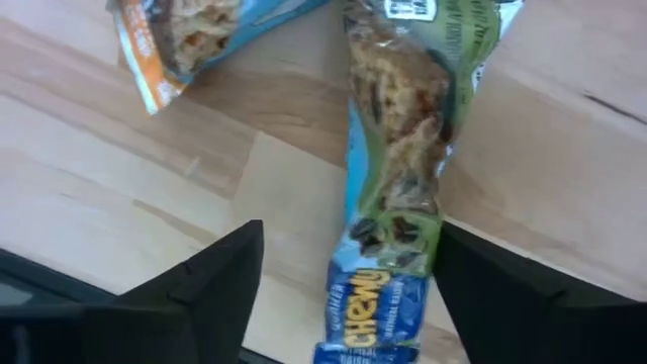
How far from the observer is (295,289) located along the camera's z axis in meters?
0.12

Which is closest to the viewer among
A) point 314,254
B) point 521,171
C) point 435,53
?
point 435,53

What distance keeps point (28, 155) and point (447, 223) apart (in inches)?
5.53

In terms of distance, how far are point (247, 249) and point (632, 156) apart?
10.8 cm

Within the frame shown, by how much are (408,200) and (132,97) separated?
0.287 feet

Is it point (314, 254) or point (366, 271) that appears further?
point (314, 254)

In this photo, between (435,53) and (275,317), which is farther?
(275,317)

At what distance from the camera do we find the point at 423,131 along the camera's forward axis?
76 mm

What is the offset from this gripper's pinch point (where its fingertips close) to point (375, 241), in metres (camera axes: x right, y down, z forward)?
(0.003, -0.003, -0.028)

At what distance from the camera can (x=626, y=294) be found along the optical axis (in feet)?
0.36

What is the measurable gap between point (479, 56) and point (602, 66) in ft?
0.12

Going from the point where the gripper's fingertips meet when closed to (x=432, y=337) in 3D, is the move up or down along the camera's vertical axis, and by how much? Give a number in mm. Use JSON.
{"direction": "down", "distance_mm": 43}

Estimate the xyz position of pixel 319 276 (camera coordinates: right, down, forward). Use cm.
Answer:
(0.0, 3.5, 12.1)

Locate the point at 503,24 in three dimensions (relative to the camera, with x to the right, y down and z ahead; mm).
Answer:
(42, -36, 75)

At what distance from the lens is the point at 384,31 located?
0.07 m

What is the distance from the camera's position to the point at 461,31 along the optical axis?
7.2 centimetres

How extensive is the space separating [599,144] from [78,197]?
16.7 cm

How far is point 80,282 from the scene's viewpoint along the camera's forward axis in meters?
0.13

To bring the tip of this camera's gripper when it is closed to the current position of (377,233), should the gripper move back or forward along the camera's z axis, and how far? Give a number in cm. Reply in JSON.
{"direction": "back", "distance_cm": 2.8}

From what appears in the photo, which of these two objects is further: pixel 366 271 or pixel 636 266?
pixel 636 266

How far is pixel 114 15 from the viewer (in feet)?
0.28

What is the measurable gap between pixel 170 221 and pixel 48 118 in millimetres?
50

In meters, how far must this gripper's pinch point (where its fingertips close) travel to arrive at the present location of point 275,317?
0.05

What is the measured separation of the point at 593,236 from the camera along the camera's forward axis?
0.10 m

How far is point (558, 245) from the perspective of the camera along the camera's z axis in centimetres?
10.4

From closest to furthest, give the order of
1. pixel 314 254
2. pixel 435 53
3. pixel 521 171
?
pixel 435 53 < pixel 521 171 < pixel 314 254

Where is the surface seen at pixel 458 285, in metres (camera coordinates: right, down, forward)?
(0.036, 0.028, 0.087)
